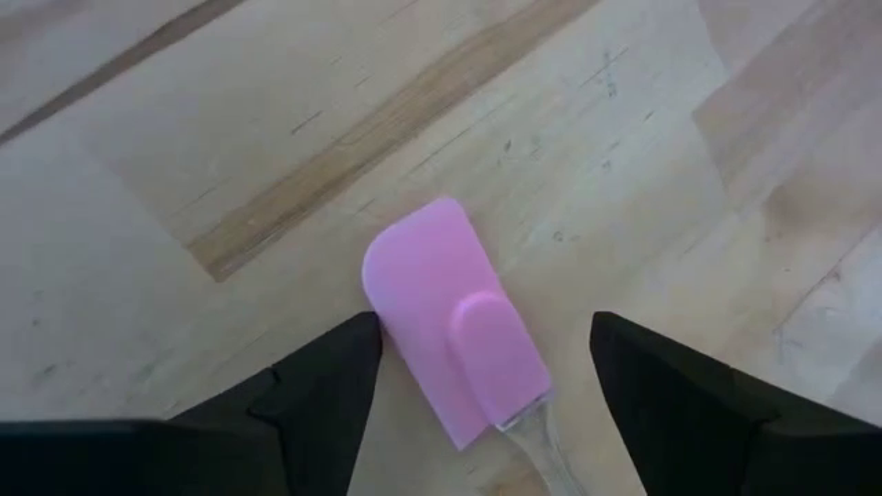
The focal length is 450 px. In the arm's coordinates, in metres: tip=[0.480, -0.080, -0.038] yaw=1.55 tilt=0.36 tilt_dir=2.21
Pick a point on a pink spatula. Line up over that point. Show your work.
Pink spatula: pixel (448, 317)
Spot straight below the gripper: (477, 323)
Offset right in the image ≈ -0.008 m
Offset up in the image ≈ 0.002 m
Image right, in the arm's axes = (cos(yaw), sin(yaw)) = (cos(1.55), sin(1.55)) = (0.021, 1.000)
Image up, in the arm's axes = (-sin(yaw), cos(yaw)) = (-1.000, 0.021)
Move = offset right × image right + offset up × image up = -0.008 × (0.021, 1.000) + 0.002 × (-1.000, 0.021) = (-0.002, -0.008) m
Goal = tip + move = (0.480, -0.080) + (-0.002, -0.008) = (0.478, -0.088) m
Distance to move = √((-0.002)² + (-0.008)²) = 0.008 m
Lined up already (within 0.02 m)? 0.008 < 0.02, so yes
